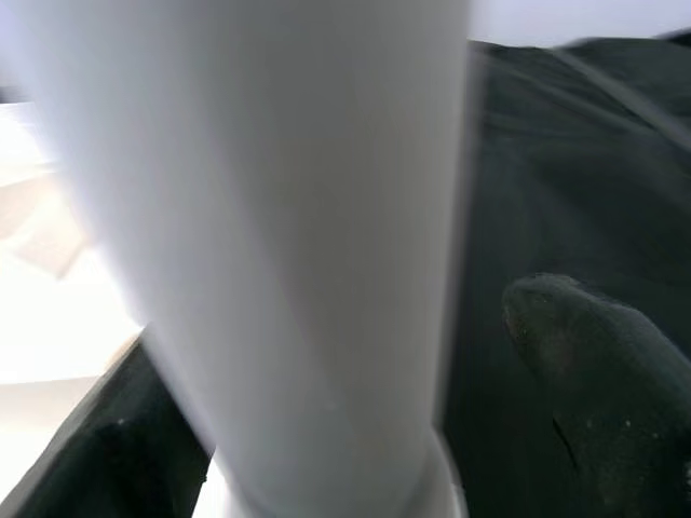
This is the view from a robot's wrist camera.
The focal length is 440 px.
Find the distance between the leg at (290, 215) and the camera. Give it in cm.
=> Roughly 5.3cm.
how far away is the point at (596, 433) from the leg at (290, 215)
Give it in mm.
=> Roughly 58mm.
